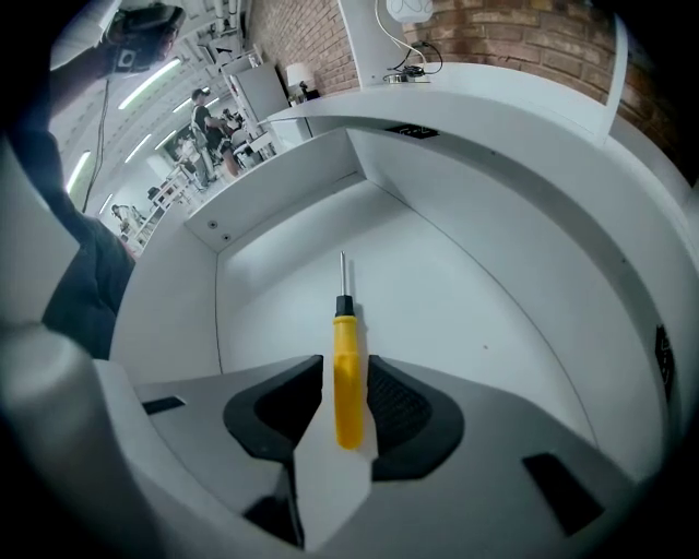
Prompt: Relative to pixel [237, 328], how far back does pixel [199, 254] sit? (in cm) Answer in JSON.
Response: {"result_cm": 3.7}

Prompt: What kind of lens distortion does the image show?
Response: Strong fisheye curvature with dark corners

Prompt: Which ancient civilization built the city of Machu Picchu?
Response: The Inca

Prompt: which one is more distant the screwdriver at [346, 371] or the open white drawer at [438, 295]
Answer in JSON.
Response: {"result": "open white drawer"}

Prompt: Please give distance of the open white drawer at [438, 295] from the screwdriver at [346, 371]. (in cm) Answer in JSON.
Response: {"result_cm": 9.8}

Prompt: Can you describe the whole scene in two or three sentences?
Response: A gripper with black pads is positioned around a yellow and black screwdriver above an open, empty-looking white drawer. A white curved work surface and a brick wall are behind it. On the left, part of a person is close to the camera, and other people are in a bright workspace in the background.

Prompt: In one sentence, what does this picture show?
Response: It shows a wide-angle view from a gripper holding a hand tool over a white drawer in a bright indoor workspace.

